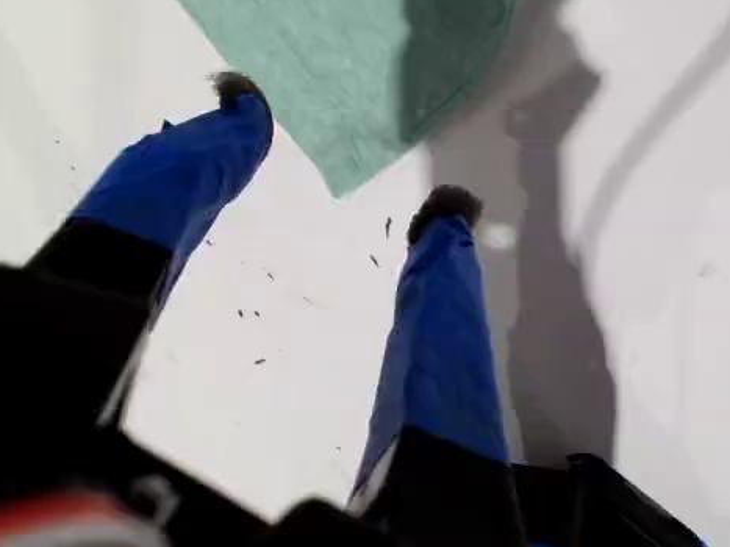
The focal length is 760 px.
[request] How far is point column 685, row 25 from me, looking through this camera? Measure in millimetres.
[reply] 231 mm
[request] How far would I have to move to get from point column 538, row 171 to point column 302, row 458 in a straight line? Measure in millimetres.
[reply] 164 mm
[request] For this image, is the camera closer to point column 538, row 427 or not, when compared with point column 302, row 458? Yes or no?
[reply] Yes
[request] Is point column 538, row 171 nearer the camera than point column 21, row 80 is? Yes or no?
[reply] Yes
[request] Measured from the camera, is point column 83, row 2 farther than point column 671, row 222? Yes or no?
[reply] Yes
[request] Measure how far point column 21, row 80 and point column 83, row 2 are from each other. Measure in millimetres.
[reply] 47 mm
